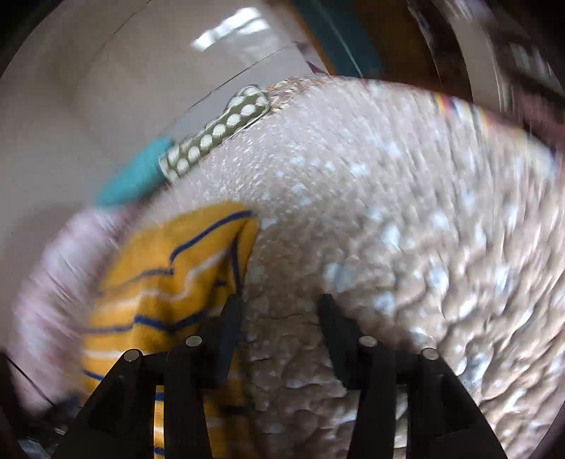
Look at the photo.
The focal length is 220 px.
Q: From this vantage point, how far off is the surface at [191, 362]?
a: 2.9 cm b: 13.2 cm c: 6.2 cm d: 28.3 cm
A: c: 6.2 cm
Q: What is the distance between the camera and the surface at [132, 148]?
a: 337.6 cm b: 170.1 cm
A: b: 170.1 cm
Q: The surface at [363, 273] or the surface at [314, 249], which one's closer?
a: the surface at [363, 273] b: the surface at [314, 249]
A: a: the surface at [363, 273]
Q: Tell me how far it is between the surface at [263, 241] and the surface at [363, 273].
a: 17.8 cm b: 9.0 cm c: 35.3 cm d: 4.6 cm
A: b: 9.0 cm
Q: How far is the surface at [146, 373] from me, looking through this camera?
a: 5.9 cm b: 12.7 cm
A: a: 5.9 cm
